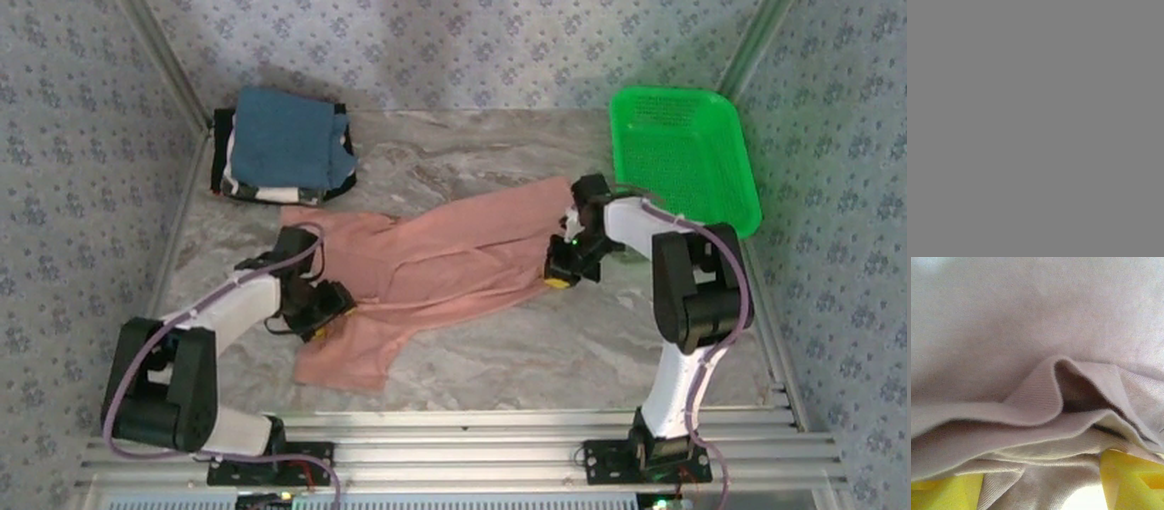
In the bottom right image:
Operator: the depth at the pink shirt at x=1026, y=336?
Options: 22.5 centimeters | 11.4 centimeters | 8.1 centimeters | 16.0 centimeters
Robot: 8.1 centimeters
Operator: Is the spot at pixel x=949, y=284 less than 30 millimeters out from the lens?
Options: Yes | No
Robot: No
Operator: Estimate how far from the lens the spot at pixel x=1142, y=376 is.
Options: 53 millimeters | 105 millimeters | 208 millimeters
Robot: 105 millimeters
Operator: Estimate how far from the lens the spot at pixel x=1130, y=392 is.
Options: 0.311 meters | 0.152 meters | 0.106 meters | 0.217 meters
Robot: 0.106 meters
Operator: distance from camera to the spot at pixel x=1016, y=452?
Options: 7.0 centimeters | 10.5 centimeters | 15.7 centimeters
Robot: 7.0 centimeters
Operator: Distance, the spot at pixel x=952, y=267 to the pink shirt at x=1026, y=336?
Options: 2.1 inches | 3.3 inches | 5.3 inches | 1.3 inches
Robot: 1.3 inches
